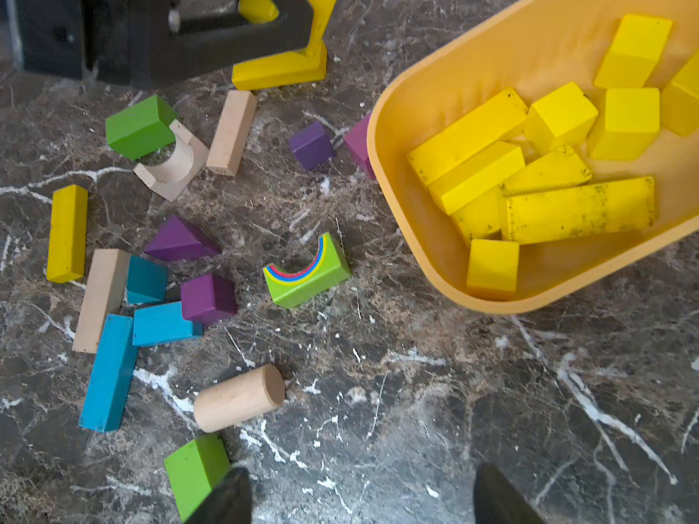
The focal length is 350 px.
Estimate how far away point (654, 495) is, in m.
0.206
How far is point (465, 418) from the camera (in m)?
0.239
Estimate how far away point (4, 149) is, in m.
0.423
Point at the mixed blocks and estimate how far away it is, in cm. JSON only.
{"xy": [163, 323], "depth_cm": 29.6}
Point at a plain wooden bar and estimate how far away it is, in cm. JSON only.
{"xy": [100, 297], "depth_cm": 31.8}
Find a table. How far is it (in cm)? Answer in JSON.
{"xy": [568, 433], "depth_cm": 22.3}
